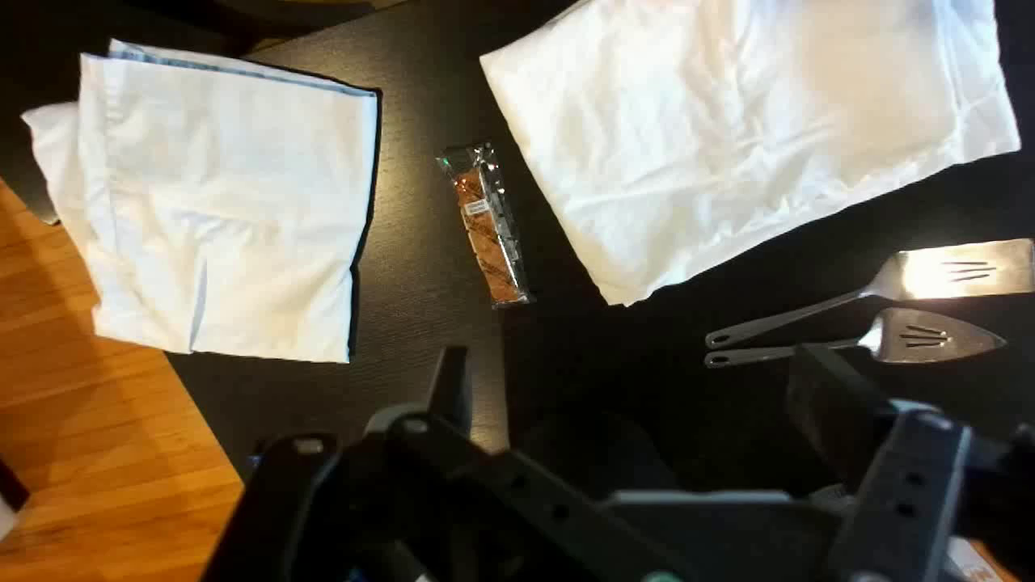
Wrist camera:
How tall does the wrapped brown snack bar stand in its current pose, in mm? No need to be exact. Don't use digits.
twenty millimetres
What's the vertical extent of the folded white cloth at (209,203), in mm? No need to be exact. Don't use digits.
twenty-seven millimetres
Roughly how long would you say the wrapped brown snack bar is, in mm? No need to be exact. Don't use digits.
one hundred fifty-three millimetres
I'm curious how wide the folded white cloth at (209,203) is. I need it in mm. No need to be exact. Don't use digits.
two hundred ninety-six millimetres
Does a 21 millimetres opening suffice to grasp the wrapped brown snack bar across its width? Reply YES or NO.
NO
